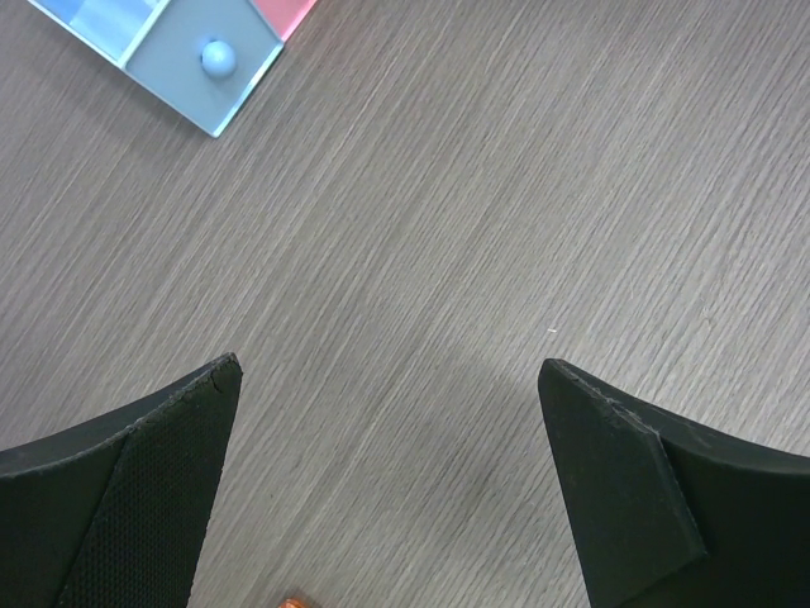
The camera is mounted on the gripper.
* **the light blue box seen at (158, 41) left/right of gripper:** Left
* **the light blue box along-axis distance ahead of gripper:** 17.6cm
